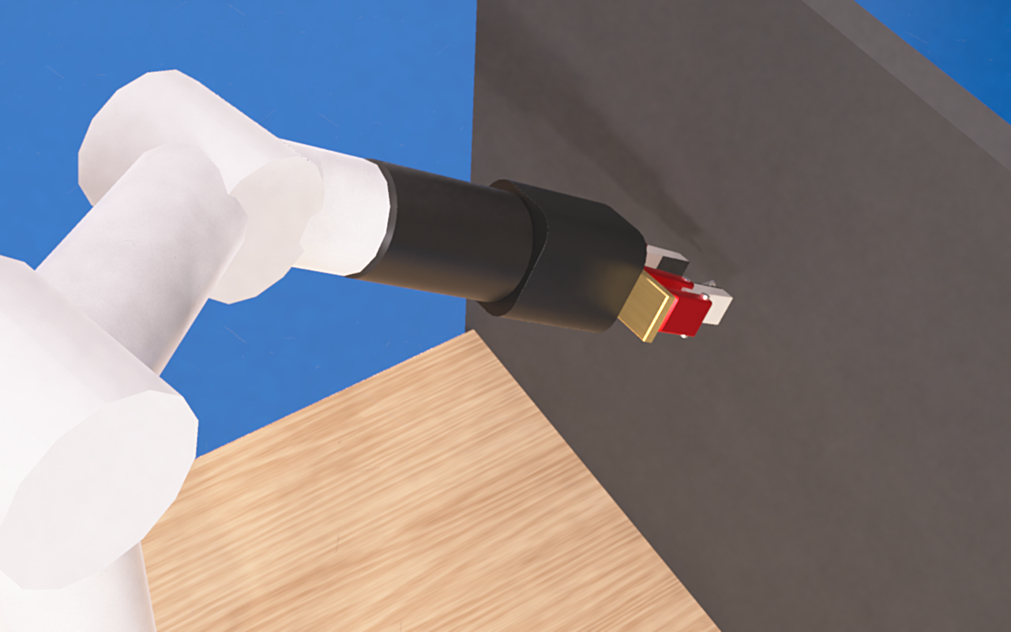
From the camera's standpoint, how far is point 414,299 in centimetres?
238.7

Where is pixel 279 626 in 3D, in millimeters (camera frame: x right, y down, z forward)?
(-145, 199, 947)

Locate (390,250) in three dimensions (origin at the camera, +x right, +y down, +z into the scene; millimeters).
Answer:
(-46, -26, 584)

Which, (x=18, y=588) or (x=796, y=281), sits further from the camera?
(x=796, y=281)

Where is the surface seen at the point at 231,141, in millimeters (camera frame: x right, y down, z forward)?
(-98, -62, 523)

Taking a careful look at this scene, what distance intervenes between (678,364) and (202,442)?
1.440 metres

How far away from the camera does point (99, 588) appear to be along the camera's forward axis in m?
0.419

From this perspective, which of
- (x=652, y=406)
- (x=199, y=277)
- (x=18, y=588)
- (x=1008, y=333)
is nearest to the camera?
(x=18, y=588)

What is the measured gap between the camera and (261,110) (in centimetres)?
266.7

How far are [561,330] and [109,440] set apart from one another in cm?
63.3

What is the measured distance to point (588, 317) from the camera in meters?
0.668

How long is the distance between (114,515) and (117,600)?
0.178ft

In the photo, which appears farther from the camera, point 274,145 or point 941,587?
point 941,587

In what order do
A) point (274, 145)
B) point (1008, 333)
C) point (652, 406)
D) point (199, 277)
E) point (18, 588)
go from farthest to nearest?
point (652, 406) > point (1008, 333) > point (274, 145) > point (199, 277) > point (18, 588)

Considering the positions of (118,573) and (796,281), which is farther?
(796,281)

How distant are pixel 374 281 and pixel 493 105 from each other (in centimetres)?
35.7

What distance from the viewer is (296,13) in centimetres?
285.4

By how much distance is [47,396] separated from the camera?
1.171ft

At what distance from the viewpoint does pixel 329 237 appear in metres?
0.566

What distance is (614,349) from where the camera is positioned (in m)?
0.927

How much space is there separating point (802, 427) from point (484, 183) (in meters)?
0.315

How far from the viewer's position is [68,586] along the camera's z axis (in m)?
0.409

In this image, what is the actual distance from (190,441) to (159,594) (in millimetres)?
600
